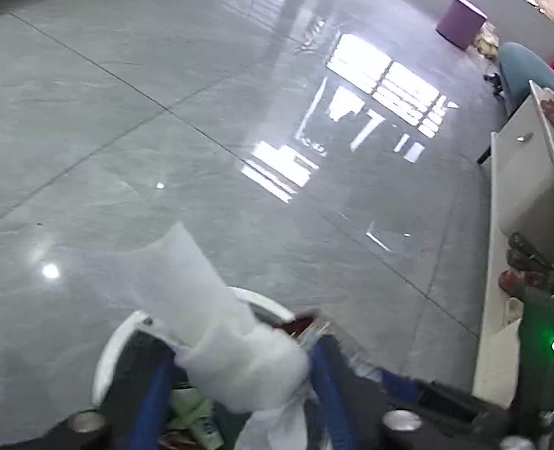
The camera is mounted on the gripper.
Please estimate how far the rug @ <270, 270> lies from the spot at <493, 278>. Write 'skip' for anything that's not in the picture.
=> skip
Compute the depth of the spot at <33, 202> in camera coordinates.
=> 68.5 centimetres
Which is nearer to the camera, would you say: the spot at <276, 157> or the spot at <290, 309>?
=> the spot at <290, 309>
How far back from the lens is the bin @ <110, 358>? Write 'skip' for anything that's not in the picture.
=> 33.4 centimetres
